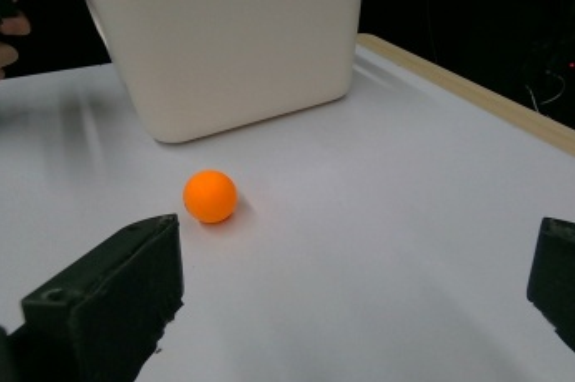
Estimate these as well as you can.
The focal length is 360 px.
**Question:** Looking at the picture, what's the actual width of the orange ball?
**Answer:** I'd estimate 3.7 centimeters.

